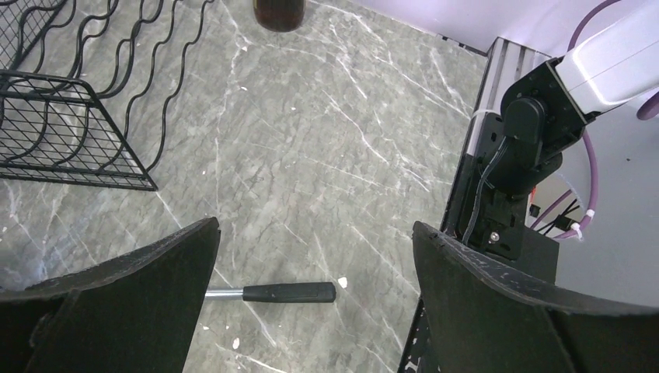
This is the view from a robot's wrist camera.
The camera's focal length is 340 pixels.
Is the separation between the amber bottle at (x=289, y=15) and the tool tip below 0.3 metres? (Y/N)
N.
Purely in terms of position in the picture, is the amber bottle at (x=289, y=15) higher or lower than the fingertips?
Higher.
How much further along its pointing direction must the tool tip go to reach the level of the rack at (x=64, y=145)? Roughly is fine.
0.17 metres.
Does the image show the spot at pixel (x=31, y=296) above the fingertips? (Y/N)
N.
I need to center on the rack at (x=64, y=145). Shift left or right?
Left.
